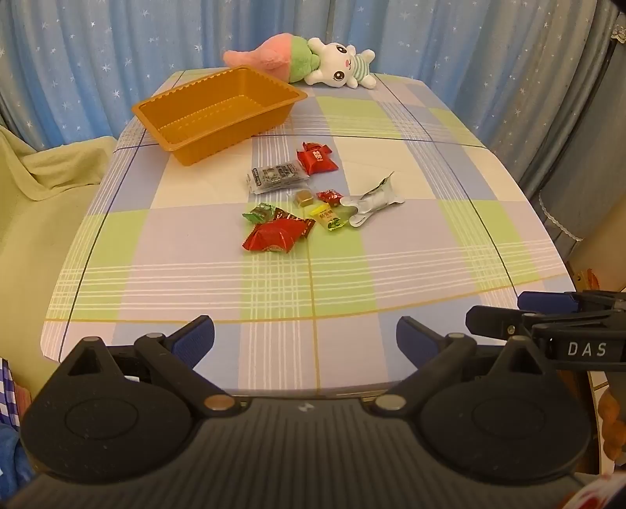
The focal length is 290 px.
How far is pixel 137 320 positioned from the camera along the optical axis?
280 millimetres

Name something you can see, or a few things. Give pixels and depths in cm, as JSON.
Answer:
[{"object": "small green candy", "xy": [258, 213], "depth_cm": 36.3}, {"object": "tiny red candy", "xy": [330, 197], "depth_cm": 39.3}, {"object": "dark packet", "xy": [276, 177], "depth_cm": 40.3}, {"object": "little brown cube", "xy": [303, 197], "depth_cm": 39.9}, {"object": "plush bunny", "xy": [340, 67], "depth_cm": 61.6}, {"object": "big red packet", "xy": [274, 235], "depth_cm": 32.8}]

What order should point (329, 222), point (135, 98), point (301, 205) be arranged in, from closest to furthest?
point (329, 222)
point (301, 205)
point (135, 98)

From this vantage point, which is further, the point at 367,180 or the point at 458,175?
the point at 458,175

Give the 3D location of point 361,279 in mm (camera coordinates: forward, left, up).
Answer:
(338, -65, -37)

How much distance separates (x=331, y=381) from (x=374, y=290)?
119 millimetres

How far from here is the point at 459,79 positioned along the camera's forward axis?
88.5 cm

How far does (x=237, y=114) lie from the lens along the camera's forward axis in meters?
0.536

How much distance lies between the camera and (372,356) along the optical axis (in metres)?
0.281

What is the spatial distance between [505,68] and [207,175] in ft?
3.692

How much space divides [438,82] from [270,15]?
0.666 metres

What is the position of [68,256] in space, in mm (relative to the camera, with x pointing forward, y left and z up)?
(315, 340, -12)

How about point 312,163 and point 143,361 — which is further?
point 312,163

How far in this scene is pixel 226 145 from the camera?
465 mm

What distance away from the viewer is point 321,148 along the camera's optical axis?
1.509 feet

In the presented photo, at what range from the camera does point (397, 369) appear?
274mm

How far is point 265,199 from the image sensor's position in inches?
15.97

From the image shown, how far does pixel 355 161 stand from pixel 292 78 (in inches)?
12.65
